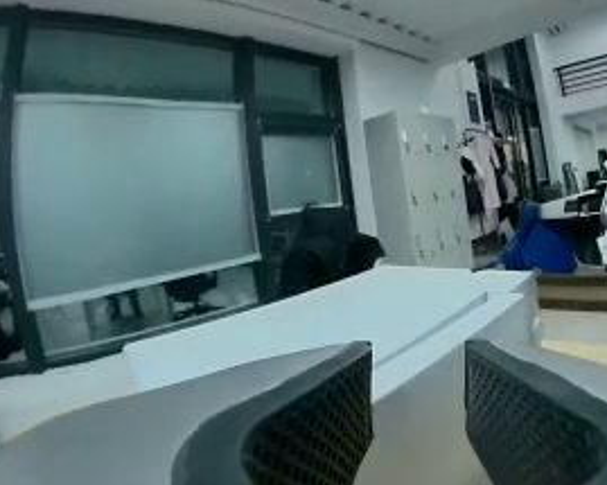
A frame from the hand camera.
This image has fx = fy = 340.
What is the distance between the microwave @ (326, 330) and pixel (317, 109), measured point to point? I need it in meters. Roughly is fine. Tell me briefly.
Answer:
Straight-line distance, the microwave @ (326, 330) to pixel (317, 109): 3.2 m.
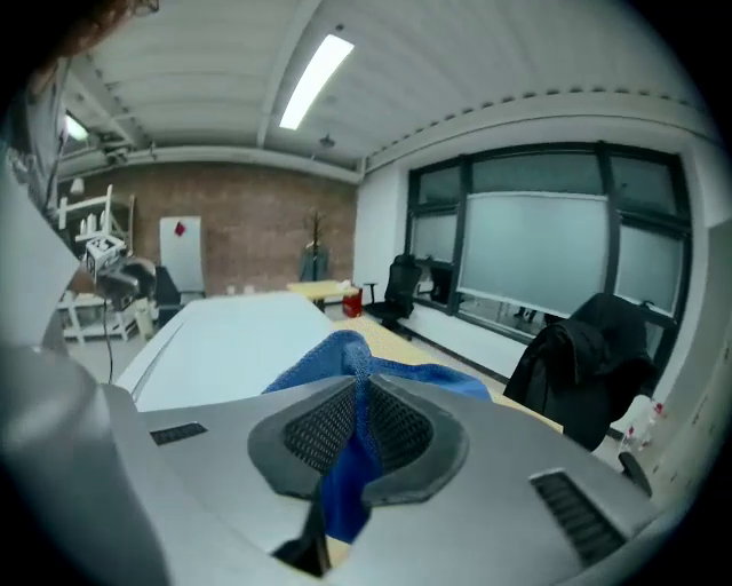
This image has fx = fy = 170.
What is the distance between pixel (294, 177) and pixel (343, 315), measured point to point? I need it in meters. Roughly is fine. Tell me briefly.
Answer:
Straight-line distance, pixel (294, 177) to pixel (343, 315): 2.6 m.
